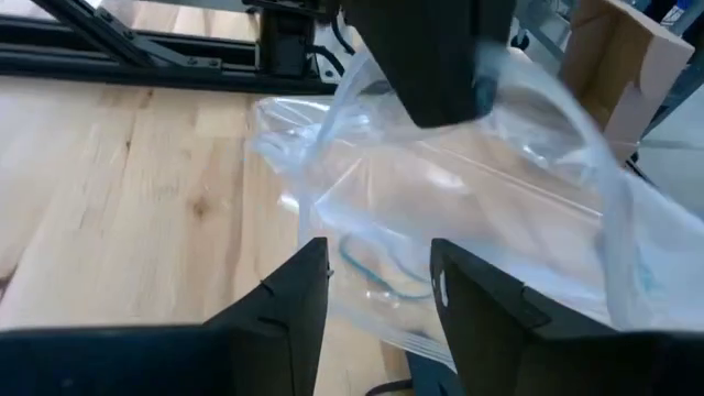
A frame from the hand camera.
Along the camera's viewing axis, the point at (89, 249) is 23.6 cm out.
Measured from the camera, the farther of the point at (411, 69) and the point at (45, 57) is the point at (45, 57).
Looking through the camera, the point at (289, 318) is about 6.1 cm away.
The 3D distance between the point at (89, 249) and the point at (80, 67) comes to 19.7 cm.
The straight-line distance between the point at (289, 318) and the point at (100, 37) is 36.6 cm.
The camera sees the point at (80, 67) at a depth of 33.0 cm.
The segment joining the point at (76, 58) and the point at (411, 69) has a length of 39.3 cm.
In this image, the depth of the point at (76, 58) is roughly 33.1 cm.
